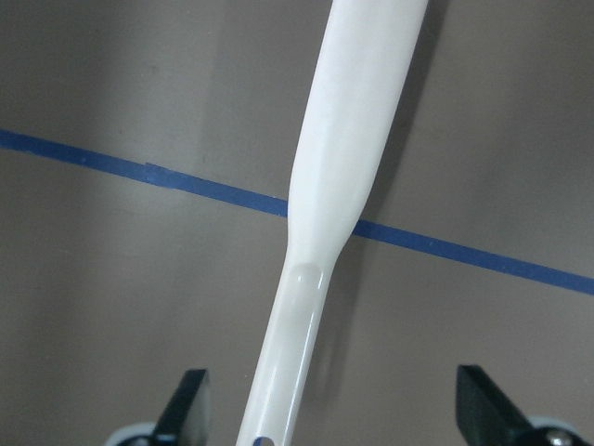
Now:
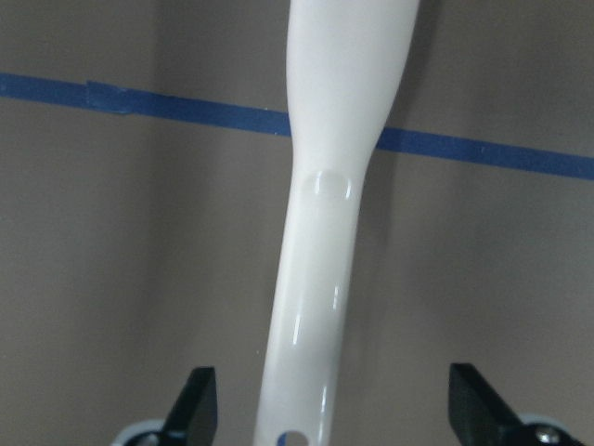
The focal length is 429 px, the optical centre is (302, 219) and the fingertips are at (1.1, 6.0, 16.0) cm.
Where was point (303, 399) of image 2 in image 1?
[275, 415]
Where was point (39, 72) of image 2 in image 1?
[112, 152]
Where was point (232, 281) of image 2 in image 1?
[234, 321]
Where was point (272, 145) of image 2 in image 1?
[275, 223]
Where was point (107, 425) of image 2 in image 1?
[106, 424]
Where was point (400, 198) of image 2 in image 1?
[366, 272]
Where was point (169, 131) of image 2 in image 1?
[201, 205]
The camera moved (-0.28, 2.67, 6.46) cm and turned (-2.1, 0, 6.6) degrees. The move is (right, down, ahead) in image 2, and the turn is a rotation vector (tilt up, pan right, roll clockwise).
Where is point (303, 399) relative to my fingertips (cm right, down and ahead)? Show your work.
Match in image 1: (275, 415)
Lens distortion: small
Corrected for the turn = (275, 415) rotated by (2.1, 0, -6.6) degrees = (297, 398)
Parallax in x = 297 - 303 = -6 px, too small to triangulate
Estimated depth ~ 13.0 cm
Right of the camera = (x - centre x) * depth / focal length = (303 - 302) * 13.0 / 429 = 0.0 cm
Down from the camera = (y - centre y) * depth / focal length = (399 - 219) * 13.0 / 429 = 5.5 cm
From the fingertips = (right, down, depth) - fingertips = (0.0, 5.5, 13.0) - (1.1, 6.0, 16.0) = (-1.1, -0.5, -3.0) cm
Is that point where the fingertips would close? maybe
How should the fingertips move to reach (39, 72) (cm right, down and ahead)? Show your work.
Match in image 1: (112, 152)
Lens distortion: small
Corrected for the turn = (112, 152) rotated by (2.1, 0, -6.6) degrees = (104, 158)
Parallax in y = 158 - 72 = 86 px
Pixels from centre = 158 - 219 = -61 px
Depth = (focal length * move down - pixels from centre * move ahead) / parallax = (429 * 2.67 - (-61) * 6.46) / 86 = (1145.43 - (-394.06)) / 86 = 1539.49 / 86 = 17.9 cm
Right of the camera = (x - centre x) * depth / focal length = (39 - 302) * 17.9 / 429 = -11.0 cm
Down from the camera = (y - centre y) * depth / focal length = (72 - 219) * 17.9 / 429 = -6.1 cm
From the fingertips = (right, down, depth) - fingertips = (-11.0, -6.1, 17.9) - (1.1, 6.0, 16.0) = (-12.1, -12.1, 1.9) cm
Is that point where the fingertips would close? no
